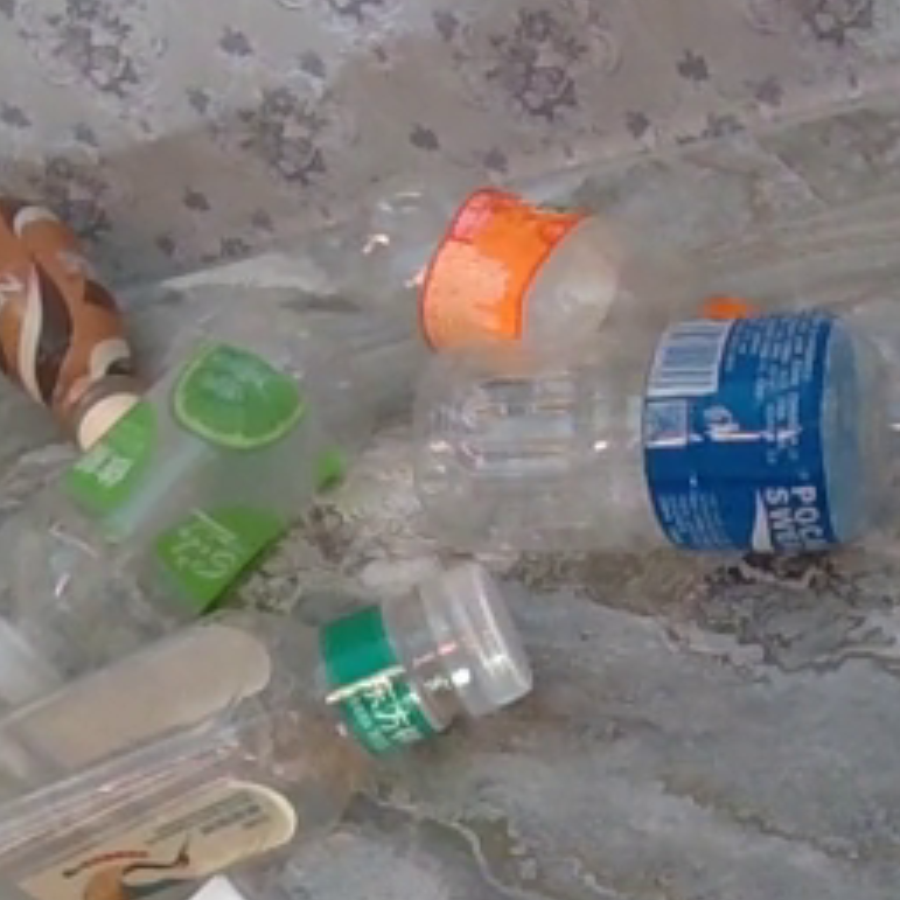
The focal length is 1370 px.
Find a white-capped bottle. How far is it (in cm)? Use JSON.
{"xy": [765, 432], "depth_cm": 34.4}
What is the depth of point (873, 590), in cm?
37.0
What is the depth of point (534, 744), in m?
0.38
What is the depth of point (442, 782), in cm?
38.8
